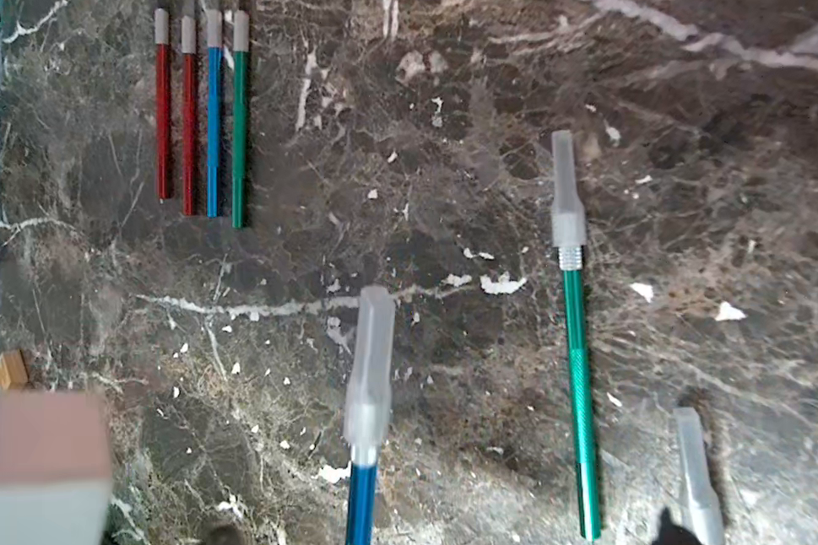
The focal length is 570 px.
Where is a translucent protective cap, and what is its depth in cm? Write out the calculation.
Position in the image: (564, 207)
Endpoints: (568, 131), (568, 248)
Size in the image = 248 - 131 = 117 px
Real size ≈ 4.2 cm
Depth = focal length * real size / size in the image = 570 * 4.2 / 117 = 20.5 cm
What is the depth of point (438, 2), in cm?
25.2
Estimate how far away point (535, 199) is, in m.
0.228
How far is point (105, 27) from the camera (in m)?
0.423
